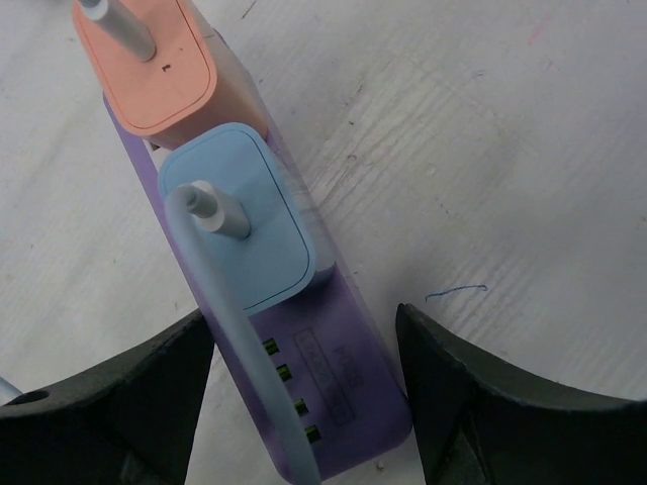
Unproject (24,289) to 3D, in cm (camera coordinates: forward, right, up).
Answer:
(17.2, -13.5, -1.9)

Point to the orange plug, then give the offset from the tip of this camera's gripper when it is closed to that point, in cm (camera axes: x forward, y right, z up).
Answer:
[157, 66], offset (-5.8, -3.2, 6.6)

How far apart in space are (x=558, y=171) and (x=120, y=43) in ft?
0.48

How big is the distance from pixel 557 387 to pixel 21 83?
9.09 inches

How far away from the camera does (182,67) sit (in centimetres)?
9.0

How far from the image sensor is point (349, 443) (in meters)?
0.12

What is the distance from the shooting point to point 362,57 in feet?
0.52

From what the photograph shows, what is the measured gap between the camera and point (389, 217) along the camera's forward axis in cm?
15.4

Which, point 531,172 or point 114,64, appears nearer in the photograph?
point 114,64

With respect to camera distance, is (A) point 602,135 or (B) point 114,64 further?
(A) point 602,135

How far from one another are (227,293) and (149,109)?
47 millimetres

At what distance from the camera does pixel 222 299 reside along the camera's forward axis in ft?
0.27

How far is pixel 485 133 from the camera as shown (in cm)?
15.1

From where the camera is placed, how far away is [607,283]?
144 mm

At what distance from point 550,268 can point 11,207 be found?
22.8cm

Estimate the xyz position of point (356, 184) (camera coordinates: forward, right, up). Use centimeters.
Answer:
(15.6, 1.0, 2.4)

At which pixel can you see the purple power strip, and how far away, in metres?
[349, 388], 0.122 metres

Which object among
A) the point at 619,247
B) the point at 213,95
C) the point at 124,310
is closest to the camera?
the point at 213,95

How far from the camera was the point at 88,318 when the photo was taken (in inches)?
6.62
